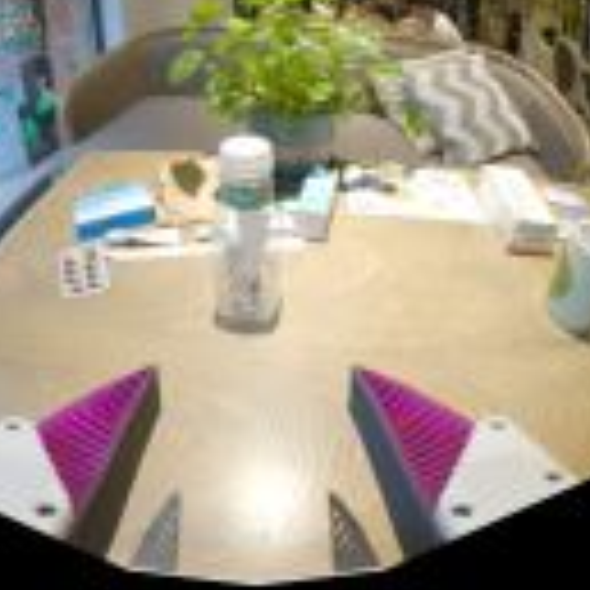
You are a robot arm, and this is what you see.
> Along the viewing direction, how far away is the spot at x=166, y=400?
30.4 cm
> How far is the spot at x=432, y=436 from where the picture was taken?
11.1 cm
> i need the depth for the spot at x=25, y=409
27.4 cm
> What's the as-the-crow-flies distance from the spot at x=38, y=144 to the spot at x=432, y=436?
155.8 cm
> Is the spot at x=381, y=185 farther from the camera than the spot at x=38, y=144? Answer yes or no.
No
